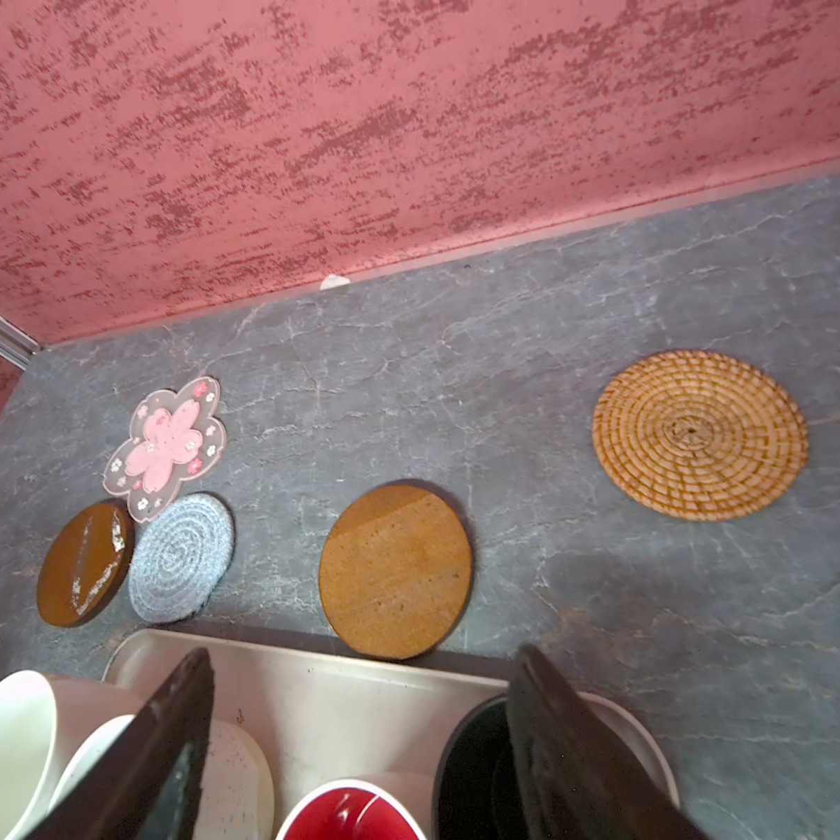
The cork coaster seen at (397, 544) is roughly 107 mm across.
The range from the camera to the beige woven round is 288 mm.
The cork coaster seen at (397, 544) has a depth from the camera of 328 mm.
